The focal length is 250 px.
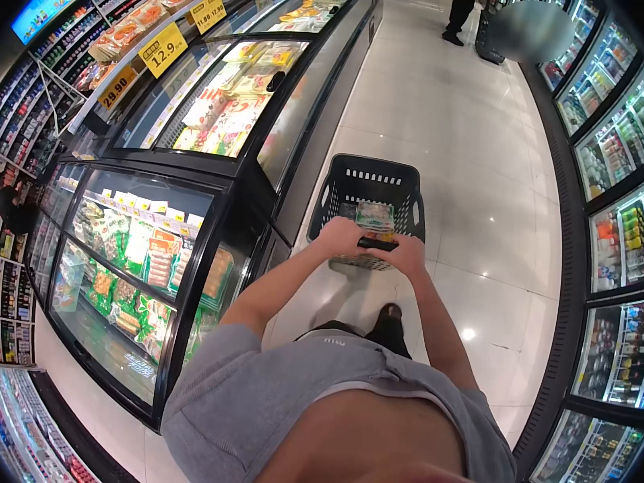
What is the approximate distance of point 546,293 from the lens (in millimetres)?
1024

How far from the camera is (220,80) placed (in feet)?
3.408

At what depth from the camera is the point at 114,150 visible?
689mm

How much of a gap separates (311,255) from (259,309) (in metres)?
0.162

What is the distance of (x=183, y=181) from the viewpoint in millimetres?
678

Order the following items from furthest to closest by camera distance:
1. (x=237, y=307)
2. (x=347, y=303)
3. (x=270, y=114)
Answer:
1. (x=347, y=303)
2. (x=270, y=114)
3. (x=237, y=307)

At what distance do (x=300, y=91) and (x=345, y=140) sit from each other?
0.539 m

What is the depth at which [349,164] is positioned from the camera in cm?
105.9

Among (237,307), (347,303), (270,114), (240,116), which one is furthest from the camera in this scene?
(347,303)

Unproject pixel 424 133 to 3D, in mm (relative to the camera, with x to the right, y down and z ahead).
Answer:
(740, -784, 1557)

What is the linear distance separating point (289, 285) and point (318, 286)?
2.983 ft

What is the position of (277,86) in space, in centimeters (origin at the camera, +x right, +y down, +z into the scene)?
(-15.7, -55.7, 75.1)

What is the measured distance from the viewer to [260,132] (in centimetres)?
70.8

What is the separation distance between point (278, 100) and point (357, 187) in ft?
2.002

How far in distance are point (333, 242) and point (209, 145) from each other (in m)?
0.854

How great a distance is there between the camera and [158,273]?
842 millimetres

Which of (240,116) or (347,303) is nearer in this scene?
(240,116)

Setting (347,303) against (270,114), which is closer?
(270,114)

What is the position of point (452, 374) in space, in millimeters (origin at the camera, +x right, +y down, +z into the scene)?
(226, 224, 335)

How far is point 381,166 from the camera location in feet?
3.348

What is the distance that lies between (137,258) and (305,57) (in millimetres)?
1105

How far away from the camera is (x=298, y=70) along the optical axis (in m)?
0.775
